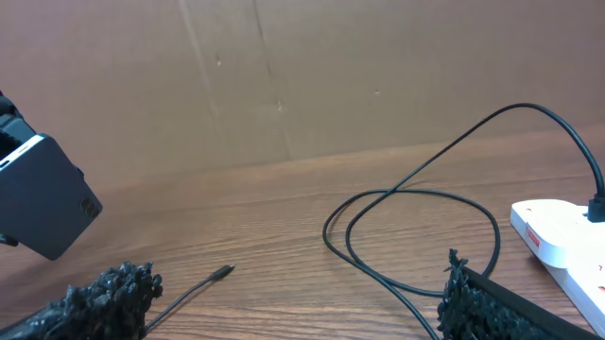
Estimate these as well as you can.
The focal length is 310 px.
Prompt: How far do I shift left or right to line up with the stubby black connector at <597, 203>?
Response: 26.0 cm right

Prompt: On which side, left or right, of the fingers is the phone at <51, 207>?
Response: left

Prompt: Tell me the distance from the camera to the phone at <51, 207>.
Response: approximately 28.9 cm

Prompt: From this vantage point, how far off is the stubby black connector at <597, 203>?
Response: approximately 26.6 cm

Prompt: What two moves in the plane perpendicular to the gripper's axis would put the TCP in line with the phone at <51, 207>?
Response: 23.8 cm left / 8.2 cm down

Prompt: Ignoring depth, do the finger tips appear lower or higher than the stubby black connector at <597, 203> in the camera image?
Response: lower

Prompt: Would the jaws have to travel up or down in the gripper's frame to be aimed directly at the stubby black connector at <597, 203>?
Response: down

